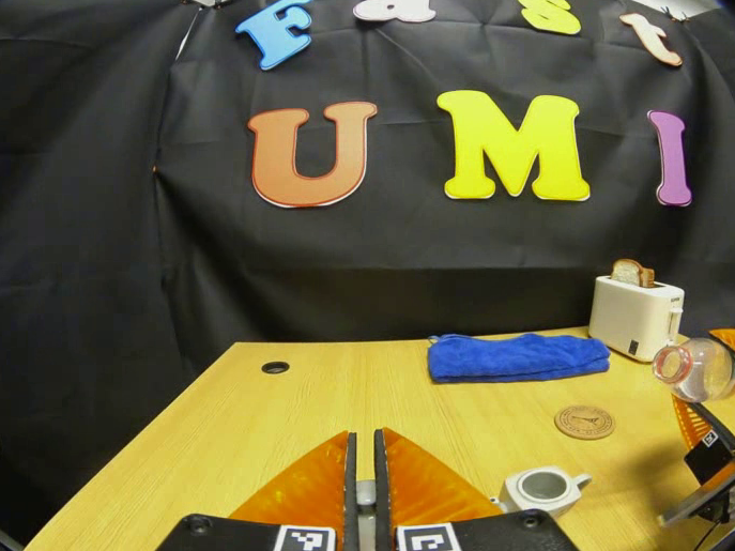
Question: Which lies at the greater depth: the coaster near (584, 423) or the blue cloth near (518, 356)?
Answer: blue cloth

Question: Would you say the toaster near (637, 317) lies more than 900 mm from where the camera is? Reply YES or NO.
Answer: NO

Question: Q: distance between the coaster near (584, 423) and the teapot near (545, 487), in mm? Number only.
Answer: 215

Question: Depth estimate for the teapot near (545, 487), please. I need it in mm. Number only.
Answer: 200

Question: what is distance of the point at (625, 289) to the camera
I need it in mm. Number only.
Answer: 545

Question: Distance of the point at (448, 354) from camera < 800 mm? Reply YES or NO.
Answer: YES

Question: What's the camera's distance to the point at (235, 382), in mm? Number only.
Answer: 529

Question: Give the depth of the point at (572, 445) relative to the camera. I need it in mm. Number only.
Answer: 313

